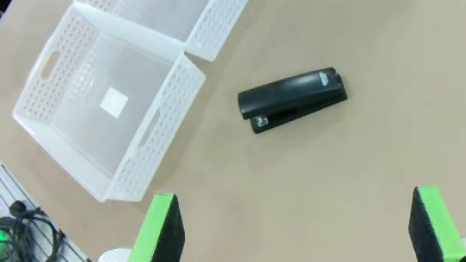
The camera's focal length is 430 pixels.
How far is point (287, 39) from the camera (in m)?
0.548
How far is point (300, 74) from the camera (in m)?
0.474
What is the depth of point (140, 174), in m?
0.516
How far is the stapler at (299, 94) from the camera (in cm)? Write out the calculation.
Real span ≈ 11.6 cm
Edges: (241, 115), (342, 79)
Span in the image = √((342 - 241)² + (115 - 79)²) = 107 px
Depth = focal length × real span / span in the image = 430 × 11.6 / 107 = 46.6 cm
